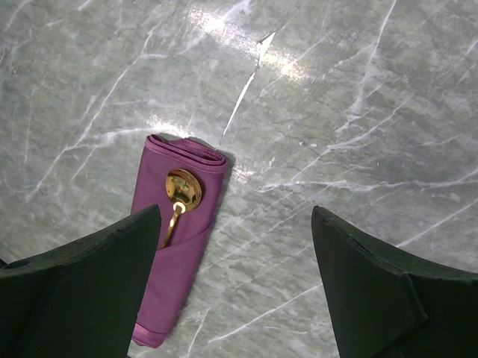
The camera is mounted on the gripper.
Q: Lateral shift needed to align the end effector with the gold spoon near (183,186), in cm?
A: 5.3cm to the left
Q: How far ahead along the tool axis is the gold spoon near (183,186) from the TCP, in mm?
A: approximately 88mm
